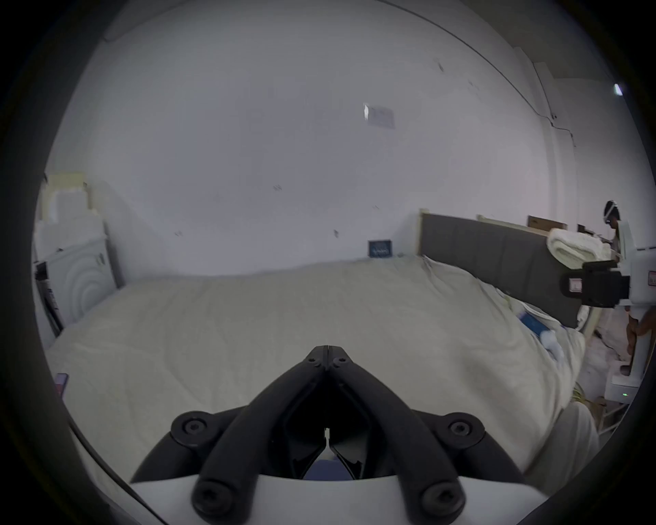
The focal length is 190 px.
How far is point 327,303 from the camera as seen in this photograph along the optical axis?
692mm

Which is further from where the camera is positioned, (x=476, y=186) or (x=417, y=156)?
(x=476, y=186)

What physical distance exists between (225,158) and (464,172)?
1.810 meters

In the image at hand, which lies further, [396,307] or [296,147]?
[296,147]

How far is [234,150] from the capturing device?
2.941 ft

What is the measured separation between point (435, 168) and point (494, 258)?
2.941 feet

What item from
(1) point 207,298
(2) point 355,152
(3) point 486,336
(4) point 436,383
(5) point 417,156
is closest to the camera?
(4) point 436,383

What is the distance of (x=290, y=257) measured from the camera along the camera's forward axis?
1.150 metres

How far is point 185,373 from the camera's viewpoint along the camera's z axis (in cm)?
33.2

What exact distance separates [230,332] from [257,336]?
0.293 ft

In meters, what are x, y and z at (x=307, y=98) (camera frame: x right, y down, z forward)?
(-0.129, -0.997, 0.893)

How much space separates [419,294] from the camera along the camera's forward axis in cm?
71.5

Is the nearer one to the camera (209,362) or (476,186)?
(209,362)

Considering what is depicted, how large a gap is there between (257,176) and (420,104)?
4.343 feet

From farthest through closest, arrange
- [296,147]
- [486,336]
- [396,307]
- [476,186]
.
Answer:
[476,186], [296,147], [396,307], [486,336]

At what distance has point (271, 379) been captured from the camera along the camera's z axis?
1.191 feet

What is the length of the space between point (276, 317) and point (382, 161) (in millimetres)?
1112

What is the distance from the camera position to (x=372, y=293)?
754mm

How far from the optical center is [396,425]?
0.045 m

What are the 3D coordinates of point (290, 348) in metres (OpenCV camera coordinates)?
(-0.097, 0.221, 0.463)

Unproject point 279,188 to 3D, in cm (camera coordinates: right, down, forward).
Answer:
(-27.6, -42.2, 102.7)

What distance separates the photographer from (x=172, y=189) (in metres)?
0.853

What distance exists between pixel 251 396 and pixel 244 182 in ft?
3.375
